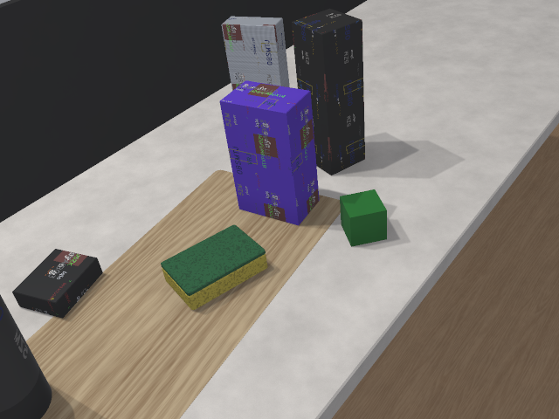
what depth is the sponge @ (214, 266) at
[meters]
Answer:
It's about 0.734 m away.
In this image, which is closer: the cube @ (363, 217) or the point at (467, 27)?
Answer:
That's the cube @ (363, 217).
What's the distance from my viewpoint to the box @ (333, 85), in meters?
Answer:
Around 0.836 m.
